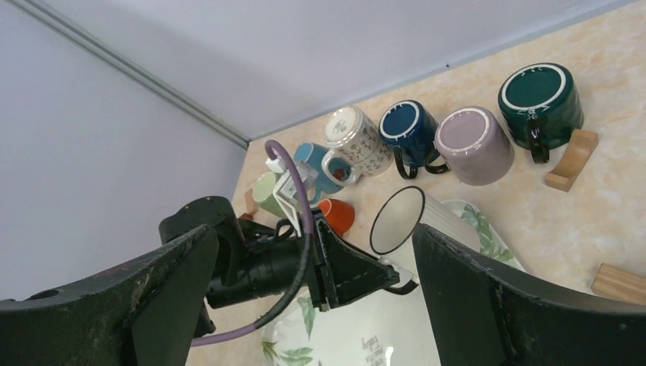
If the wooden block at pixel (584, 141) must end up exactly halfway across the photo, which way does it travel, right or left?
left
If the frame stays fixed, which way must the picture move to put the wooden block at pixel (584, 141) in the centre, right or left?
left
